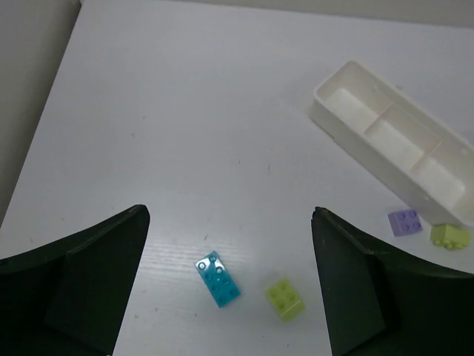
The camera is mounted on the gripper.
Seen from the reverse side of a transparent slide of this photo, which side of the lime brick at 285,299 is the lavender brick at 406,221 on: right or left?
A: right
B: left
B
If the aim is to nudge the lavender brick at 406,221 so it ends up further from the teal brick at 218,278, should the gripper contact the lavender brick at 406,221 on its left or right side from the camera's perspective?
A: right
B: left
B
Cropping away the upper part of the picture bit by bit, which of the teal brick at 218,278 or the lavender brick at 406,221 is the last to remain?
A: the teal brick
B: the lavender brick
A
